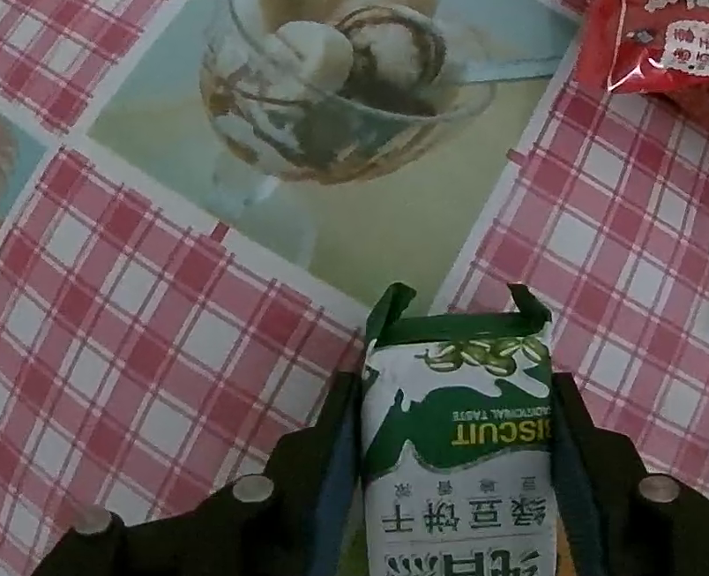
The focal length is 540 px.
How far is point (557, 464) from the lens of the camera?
9.6 centimetres

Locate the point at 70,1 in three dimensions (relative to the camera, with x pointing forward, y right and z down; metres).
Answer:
(0.150, -0.103, -0.094)

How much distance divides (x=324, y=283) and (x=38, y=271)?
83 mm

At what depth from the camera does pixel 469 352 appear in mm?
104

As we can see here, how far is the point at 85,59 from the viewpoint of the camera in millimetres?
146

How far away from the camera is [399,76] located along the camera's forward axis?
14.6 cm

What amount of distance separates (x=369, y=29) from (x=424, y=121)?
0.035m

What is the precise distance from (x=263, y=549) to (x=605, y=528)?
0.050m

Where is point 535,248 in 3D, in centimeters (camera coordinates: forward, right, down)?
(13.8, 4.8, -1.0)

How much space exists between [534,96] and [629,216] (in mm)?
45

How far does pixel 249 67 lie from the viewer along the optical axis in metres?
0.146

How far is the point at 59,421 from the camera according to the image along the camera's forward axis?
12.9 centimetres

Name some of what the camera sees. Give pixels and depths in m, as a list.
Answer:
- green biscuit packet [460, 474]: 0.100 m

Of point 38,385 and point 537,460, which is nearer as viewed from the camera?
point 537,460

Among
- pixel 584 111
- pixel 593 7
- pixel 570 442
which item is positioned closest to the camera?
pixel 570 442

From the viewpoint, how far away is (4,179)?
0.460ft

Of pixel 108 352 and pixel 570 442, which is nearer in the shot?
pixel 570 442

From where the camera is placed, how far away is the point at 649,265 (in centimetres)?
13.8
